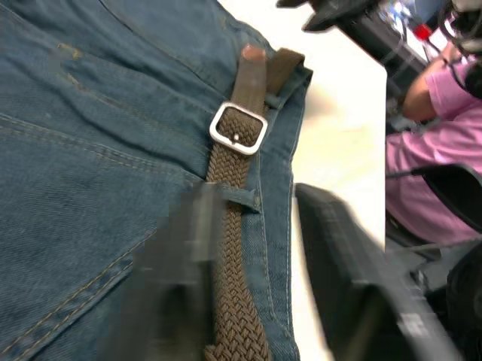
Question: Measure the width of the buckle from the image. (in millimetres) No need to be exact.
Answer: 40

